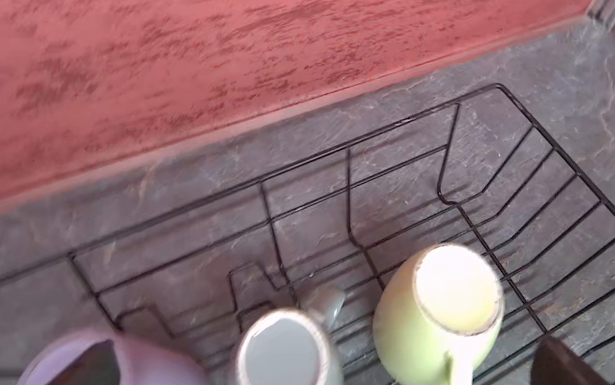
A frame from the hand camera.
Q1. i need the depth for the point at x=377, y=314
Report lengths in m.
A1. ~0.337 meters.

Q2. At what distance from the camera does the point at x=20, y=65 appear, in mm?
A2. ~361 millimeters.

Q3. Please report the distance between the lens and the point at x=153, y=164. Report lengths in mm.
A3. ~478 millimeters.

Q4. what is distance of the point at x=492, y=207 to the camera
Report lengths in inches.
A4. ~17.8 inches.

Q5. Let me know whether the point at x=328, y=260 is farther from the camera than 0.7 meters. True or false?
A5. False.

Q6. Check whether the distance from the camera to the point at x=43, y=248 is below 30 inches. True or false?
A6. True.

